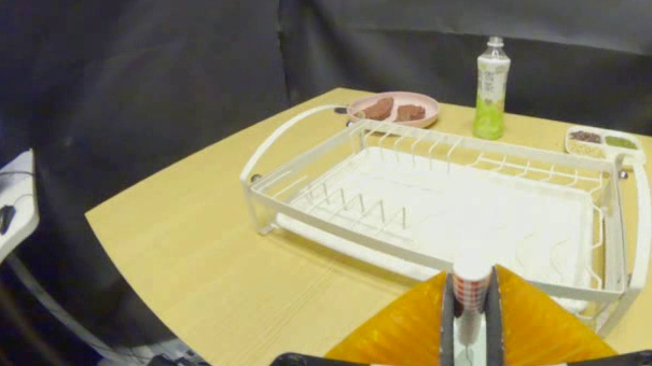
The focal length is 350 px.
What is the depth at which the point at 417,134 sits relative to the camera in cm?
50.2

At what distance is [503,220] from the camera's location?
36.9 centimetres

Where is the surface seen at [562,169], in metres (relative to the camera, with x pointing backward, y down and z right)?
(-0.420, -0.016, 0.338)

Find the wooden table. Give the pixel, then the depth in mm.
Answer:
(226, 268), 374 mm

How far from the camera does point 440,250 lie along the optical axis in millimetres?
345

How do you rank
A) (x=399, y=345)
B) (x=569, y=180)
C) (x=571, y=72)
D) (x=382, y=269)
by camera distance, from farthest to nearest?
(x=571, y=72), (x=569, y=180), (x=382, y=269), (x=399, y=345)

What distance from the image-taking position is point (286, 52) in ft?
3.39

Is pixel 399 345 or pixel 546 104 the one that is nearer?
pixel 399 345

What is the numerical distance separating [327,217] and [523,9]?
0.70 metres

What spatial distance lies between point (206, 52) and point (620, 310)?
1.01m

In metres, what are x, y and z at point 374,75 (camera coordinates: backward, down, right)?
(-0.935, -0.344, 0.125)

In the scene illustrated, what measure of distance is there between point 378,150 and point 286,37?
673 mm

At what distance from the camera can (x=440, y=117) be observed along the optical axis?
2.351 ft

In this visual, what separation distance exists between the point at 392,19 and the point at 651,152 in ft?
2.47

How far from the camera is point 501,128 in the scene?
59.0 centimetres

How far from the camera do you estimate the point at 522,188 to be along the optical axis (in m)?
0.41

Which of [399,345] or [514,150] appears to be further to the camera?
[514,150]

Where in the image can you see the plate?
(471, 279)

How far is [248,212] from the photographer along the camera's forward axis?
474mm
